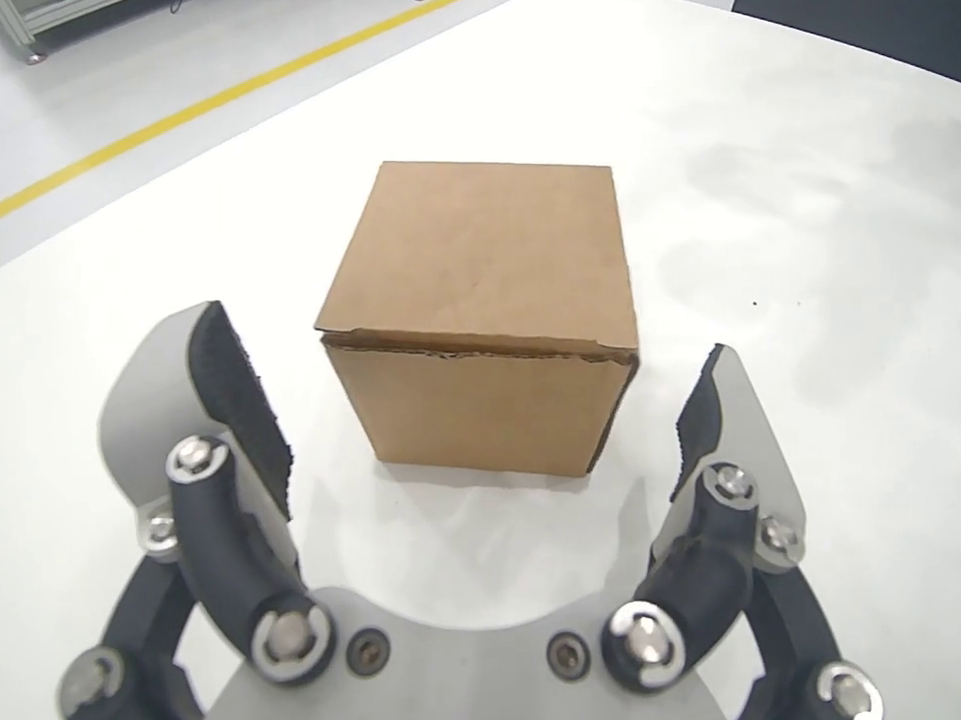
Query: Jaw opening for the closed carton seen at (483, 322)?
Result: Approx. 3.3 inches
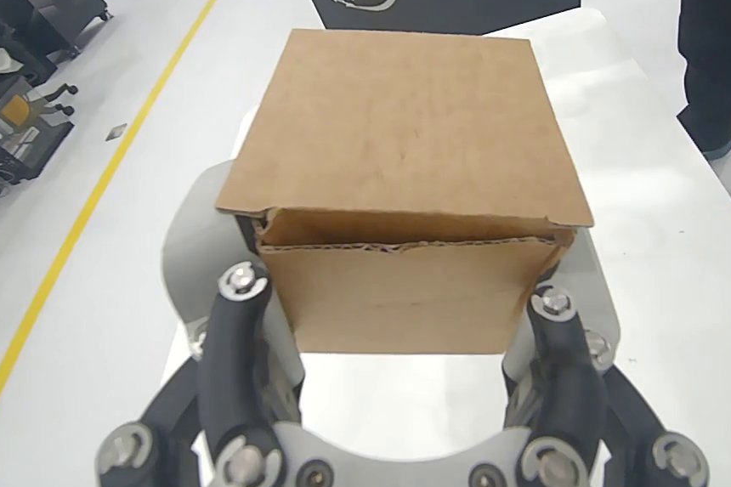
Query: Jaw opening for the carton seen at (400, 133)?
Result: Approx. 3.4 inches
